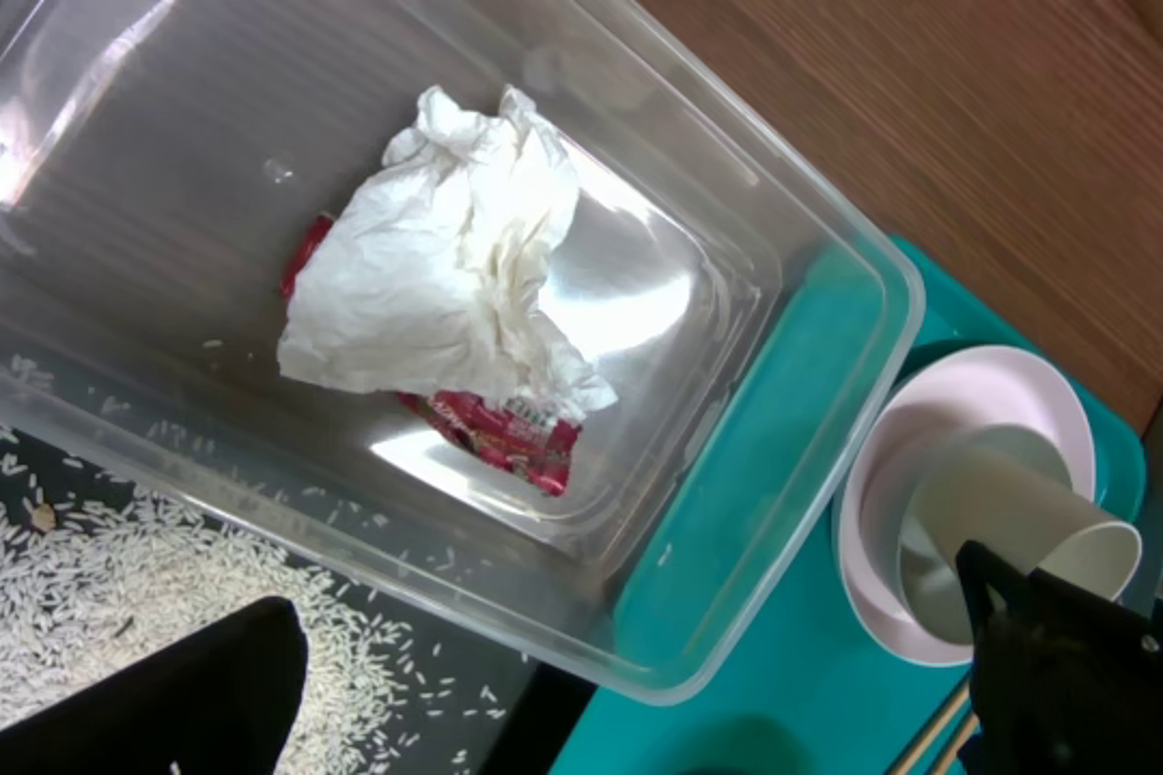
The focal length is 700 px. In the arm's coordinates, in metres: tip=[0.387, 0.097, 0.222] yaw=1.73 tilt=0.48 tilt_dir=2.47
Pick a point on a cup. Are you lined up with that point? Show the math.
Cup: pixel (1030, 517)
Going straight down, the gripper lands at: (464, 410)
Gap right in the image ≈ 0.227 m
Gap up in the image ≈ -0.048 m
Image right, in the arm's axes = (cos(yaw), sin(yaw)) = (cos(1.73), sin(1.73)) = (-0.159, 0.987)
Image up, in the arm's axes = (-sin(yaw), cos(yaw)) = (-0.987, -0.159)
Move = gap right × image right + gap up × image up = 0.227 × (-0.159, 0.987) + (-0.048) × (-0.987, -0.159) = (0.011, 0.232) m
Goal = tip + move = (0.387, 0.097) + (0.011, 0.232) = (0.398, 0.329) m
Length of the move = √(0.011² + 0.232²) = 0.232 m
Lined up (within 0.02 m)? 0.232 ≥ 0.02, so no
